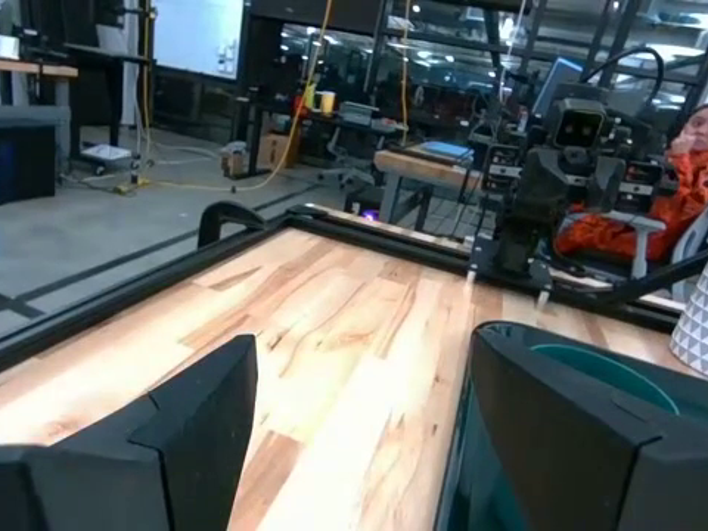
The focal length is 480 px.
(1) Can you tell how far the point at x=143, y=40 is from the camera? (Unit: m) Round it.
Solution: 3.6 meters
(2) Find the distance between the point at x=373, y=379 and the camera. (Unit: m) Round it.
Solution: 0.4 meters
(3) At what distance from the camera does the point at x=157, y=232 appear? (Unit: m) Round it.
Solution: 2.9 meters
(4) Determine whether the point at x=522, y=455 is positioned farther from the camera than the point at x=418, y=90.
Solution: No
